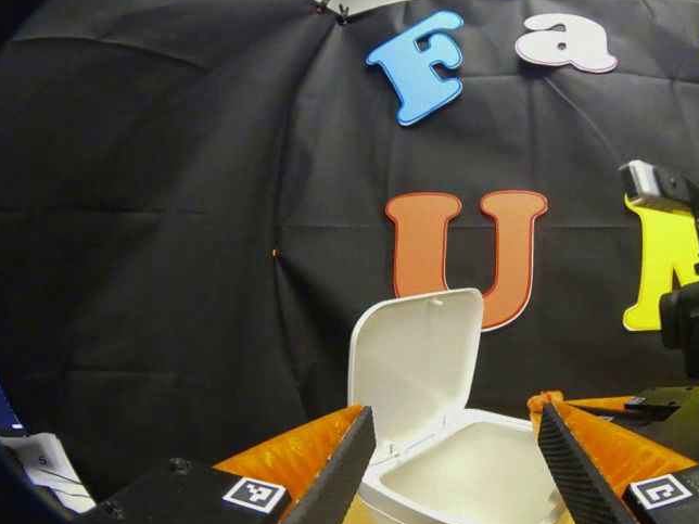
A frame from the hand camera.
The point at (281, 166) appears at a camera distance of 74.4 centimeters.
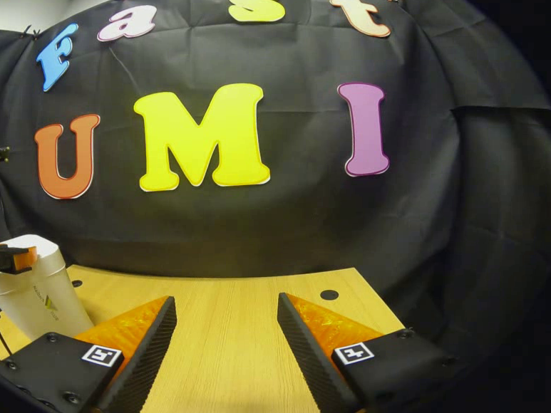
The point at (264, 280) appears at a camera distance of 69.0 centimeters.
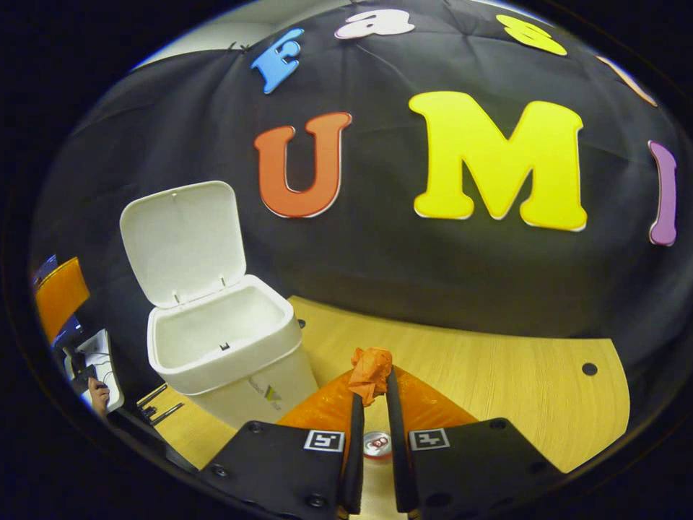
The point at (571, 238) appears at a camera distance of 28.1 centimeters.
